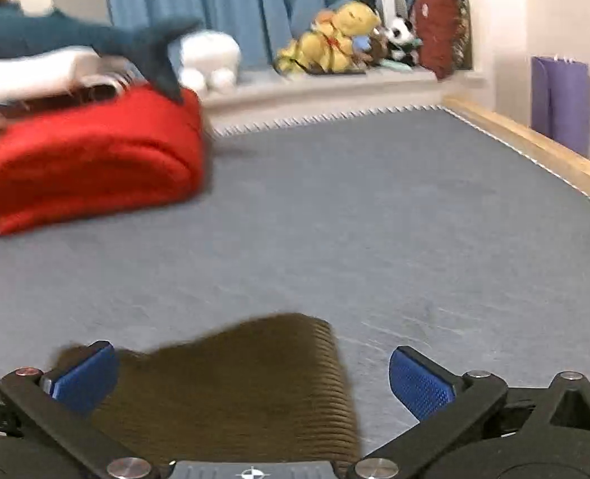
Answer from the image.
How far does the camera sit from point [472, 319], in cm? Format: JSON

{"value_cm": 48.6}

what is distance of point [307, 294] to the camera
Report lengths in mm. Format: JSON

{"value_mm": 576}

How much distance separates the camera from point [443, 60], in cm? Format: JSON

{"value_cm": 135.0}

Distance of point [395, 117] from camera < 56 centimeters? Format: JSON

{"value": false}

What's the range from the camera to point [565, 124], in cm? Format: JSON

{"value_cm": 107.1}

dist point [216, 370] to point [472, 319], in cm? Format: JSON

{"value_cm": 31.9}

